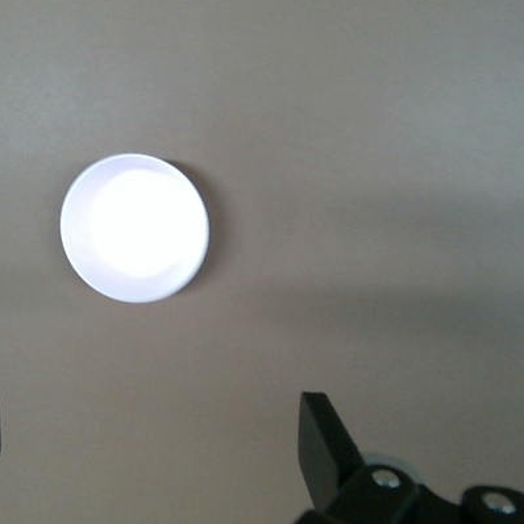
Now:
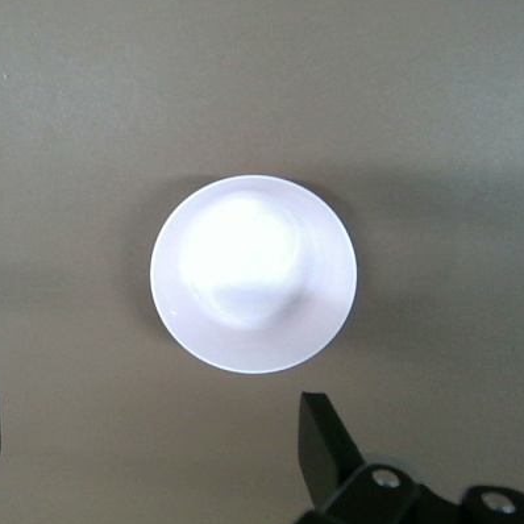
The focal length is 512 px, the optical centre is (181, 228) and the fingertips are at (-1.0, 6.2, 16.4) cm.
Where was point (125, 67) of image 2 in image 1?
[48, 80]
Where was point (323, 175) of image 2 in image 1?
[195, 158]
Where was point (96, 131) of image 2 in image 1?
[30, 128]
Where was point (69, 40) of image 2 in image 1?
[6, 61]
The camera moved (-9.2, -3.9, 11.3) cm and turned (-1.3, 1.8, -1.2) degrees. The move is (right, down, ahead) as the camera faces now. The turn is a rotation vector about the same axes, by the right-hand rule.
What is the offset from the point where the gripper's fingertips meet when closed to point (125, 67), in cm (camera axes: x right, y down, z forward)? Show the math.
Same point in image 1: (48, 80)
Lens distortion: small
Corrected for the turn = (48, 80) rotated by (1.3, -1.8, 1.2) degrees = (33, 63)
Parallax in x = 33 - 125 = -92 px
Pixels from centre = 33 - 181 = -148 px
Depth = (focal length × move right - pixels from centre × move ahead) / parallax = (512 × (-9.2) - (-148) × 11.3) / (-92) = (-4710.4 - (-1672.4)) / (-92) = -3038 / (-92) = 33.0 cm
Right of the camera = (x - centre x) × depth / focal length = (125 - 181) × 33.0 / 512 = -3.6 cm
Down from the camera = (y - centre y) × depth / focal length = (67 - 228) × 33.0 / 512 = -10.4 cm
From the fingertips = (right, down, depth) - fingertips = (-3.6, -10.4, 33.0) - (-1.0, 6.2, 16.4) = (-2.6, -16.6, 16.6) cm
Is that point where the fingertips would close? no
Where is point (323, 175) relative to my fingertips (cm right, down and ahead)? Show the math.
Same point in image 1: (195, 158)
Lens distortion: small
Corrected for the turn = (195, 158) rotated by (1.3, -1.8, 1.2) degrees = (181, 146)
Parallax in x = 181 - 323 = -142 px
Pixels from centre = 181 - 181 = 0 px
Depth = (focal length × move right - pixels from centre × move ahead) / parallax = (512 × (-9.2) - 0 × 11.3) / (-142) = (-4710.4 - 0) / (-142) = -4710.4 / (-142) = 33.2 cm
Right of the camera = (x - centre x) × depth / focal length = (323 - 181) × 33.2 / 512 = 9.2 cm
Down from the camera = (y - centre y) × depth / focal length = (175 - 228) × 33.2 / 512 = -3.4 cm
From the fingertips = (right, down, depth) - fingertips = (9.2, -3.4, 33.2) - (-1.0, 6.2, 16.4) = (10.2, -9.6, 16.8) cm
Is that point where the fingertips would close? no
